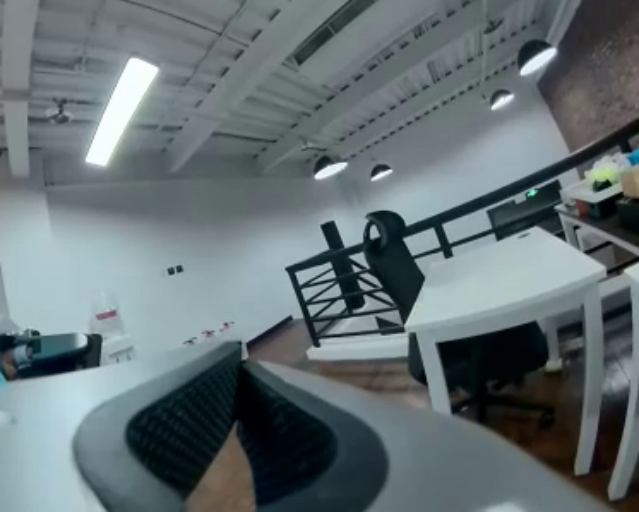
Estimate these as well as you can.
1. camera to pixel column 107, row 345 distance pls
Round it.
It's roughly 2.3 m from the lens.
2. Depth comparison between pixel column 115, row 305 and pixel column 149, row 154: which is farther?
Looks like pixel column 149, row 154.
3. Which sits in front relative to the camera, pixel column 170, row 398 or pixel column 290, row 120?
Pixel column 170, row 398.
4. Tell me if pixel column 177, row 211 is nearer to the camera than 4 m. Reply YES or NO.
YES
